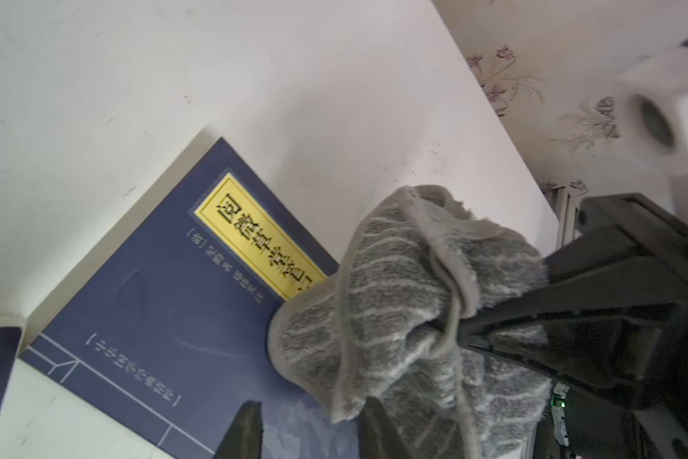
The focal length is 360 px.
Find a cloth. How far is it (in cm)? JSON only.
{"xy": [406, 330], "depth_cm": 15.0}
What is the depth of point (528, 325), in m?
0.152
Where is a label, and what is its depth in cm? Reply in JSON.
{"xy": [250, 235], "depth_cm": 21.5}
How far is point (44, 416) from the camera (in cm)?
14.5
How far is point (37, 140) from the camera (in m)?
0.163
